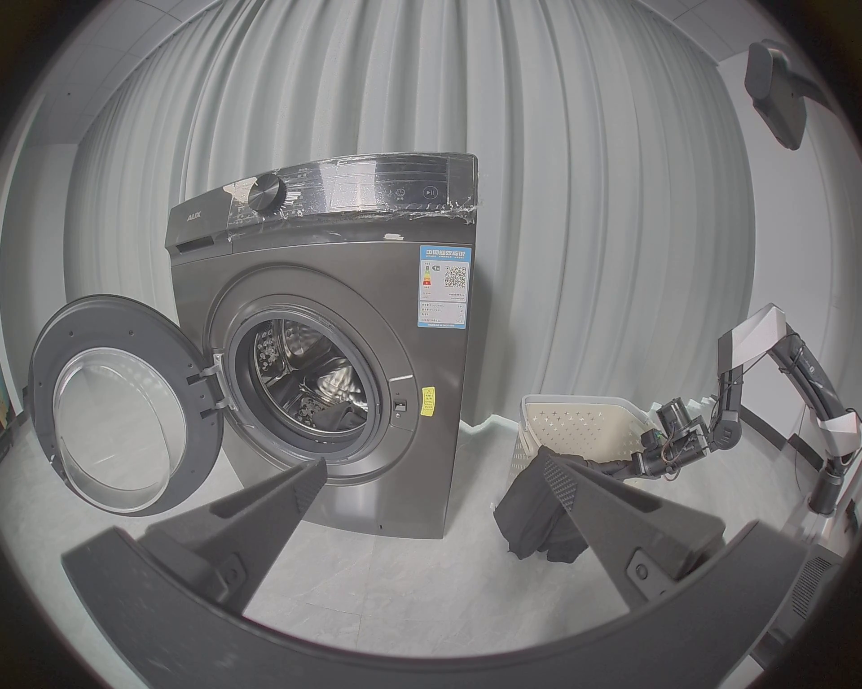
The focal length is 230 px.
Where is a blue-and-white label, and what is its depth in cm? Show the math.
Pixel: (444, 266)
Opposite edges: (442, 327), (446, 246)
Apparent size = √((446 - 442)² + (327 - 246)²) = 81 px
Real size ≈ 10.9 cm
Depth = focal length · real size / apparent size = 230 · 10.9 / 81 = 31.0 cm
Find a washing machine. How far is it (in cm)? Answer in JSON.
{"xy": [321, 281], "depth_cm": 31.2}
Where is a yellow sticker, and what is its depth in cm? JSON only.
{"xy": [429, 398], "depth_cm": 36.0}
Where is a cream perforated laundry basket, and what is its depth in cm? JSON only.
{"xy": [600, 429], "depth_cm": 62.4}
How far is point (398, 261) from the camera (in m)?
0.294
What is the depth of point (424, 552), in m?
0.490
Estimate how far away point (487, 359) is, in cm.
89.5
